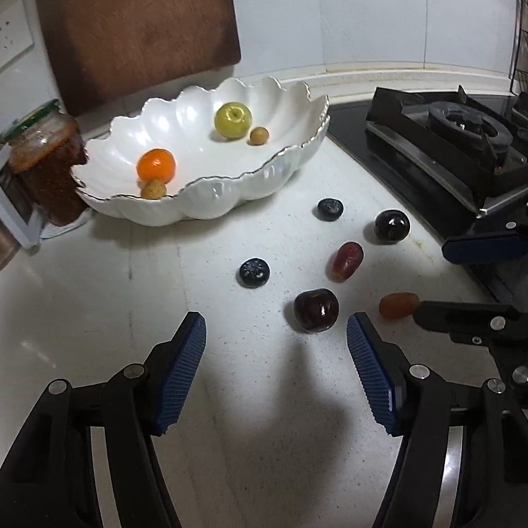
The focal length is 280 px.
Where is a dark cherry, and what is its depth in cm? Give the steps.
Location: (317, 309)
Edge pixels: (294, 315), (339, 306)
Size in pixels = √((339 - 294)² + (315 - 306)²) = 46 px
Actual size ≈ 2.8 cm
Depth = focal length × actual size / size in pixels = 280 × 2.8 / 46 = 17.0 cm
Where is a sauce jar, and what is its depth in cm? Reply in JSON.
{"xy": [45, 162], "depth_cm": 21.8}
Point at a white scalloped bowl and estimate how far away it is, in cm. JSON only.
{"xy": [206, 204], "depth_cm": 19.7}
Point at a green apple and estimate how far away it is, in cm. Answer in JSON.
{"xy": [232, 118], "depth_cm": 31.3}
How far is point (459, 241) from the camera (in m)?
0.141
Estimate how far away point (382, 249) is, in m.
0.213
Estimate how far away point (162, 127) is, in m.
0.349
